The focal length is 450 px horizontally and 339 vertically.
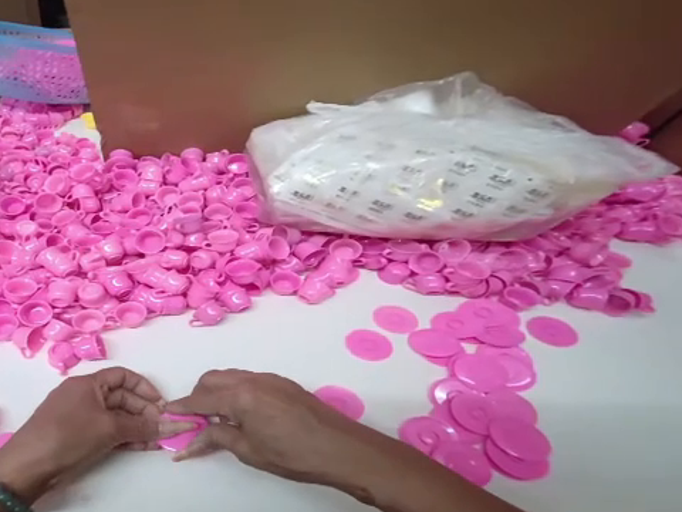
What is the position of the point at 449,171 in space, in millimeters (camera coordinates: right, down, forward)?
(81, -92, 443)

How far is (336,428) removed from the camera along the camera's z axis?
0.852 feet

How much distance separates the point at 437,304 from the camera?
498 millimetres

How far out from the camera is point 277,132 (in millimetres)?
468

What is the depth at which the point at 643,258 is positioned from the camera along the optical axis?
1.993 ft

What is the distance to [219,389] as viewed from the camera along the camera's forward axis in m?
0.276

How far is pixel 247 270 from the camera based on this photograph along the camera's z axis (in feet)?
1.347

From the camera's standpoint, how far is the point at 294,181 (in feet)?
1.371

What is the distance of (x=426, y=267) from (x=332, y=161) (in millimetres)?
171

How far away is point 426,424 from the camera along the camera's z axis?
38.2 centimetres

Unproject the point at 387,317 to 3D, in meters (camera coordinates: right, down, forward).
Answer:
(0.040, 0.078, 0.463)

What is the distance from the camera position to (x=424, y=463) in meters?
0.264

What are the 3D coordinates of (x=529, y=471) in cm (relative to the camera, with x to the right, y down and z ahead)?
(12.6, 20.5, 37.9)

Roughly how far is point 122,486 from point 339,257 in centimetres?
32.9
